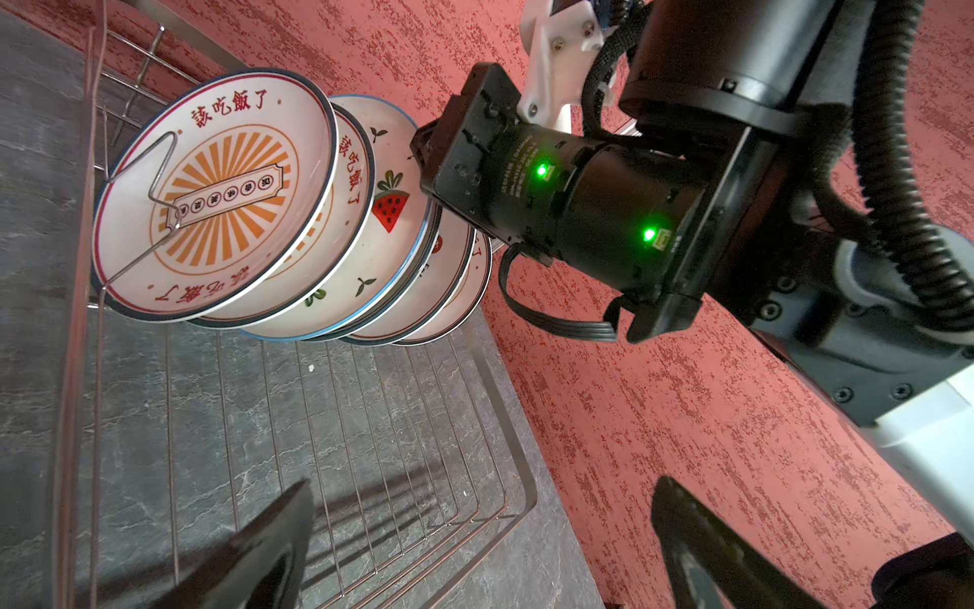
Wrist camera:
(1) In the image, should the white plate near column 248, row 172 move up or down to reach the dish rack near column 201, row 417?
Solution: down
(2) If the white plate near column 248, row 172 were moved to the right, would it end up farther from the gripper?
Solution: no
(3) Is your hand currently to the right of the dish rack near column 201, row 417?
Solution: yes
